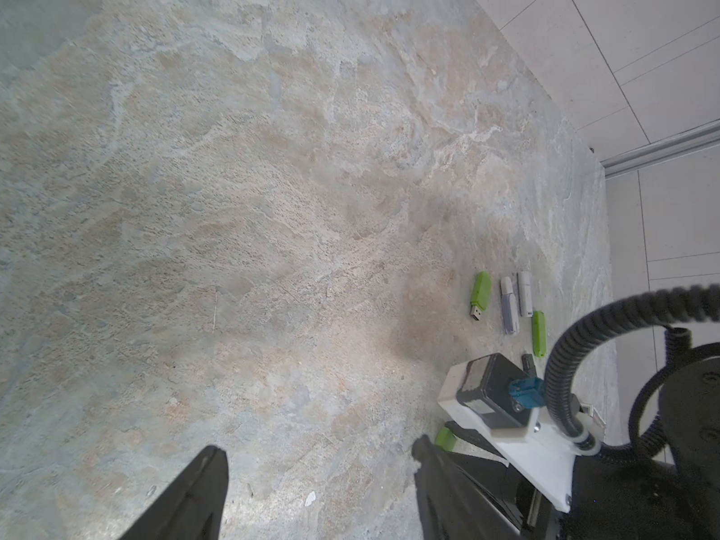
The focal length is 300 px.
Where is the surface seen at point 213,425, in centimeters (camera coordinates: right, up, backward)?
(-8.3, -8.2, -15.8)

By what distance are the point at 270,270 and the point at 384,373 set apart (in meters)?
0.124

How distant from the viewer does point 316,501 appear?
193mm

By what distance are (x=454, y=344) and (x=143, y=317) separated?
0.890ft

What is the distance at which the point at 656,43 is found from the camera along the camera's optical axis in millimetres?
520

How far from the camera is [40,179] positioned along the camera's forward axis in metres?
0.124

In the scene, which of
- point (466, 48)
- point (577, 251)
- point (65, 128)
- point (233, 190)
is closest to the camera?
point (65, 128)

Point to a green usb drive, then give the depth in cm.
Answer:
(481, 299), 34.7 cm

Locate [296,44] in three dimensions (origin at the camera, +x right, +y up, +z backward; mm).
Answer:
(-50, 161, -233)

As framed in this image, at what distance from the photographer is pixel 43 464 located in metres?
0.111

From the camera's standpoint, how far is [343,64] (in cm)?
26.2

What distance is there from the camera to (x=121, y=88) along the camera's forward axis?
5.95 inches

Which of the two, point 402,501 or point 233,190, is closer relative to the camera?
point 233,190

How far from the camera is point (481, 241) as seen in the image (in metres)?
0.374

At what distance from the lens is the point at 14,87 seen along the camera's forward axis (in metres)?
0.123

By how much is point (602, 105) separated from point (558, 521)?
667mm

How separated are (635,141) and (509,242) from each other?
0.497 m

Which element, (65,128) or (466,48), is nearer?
(65,128)
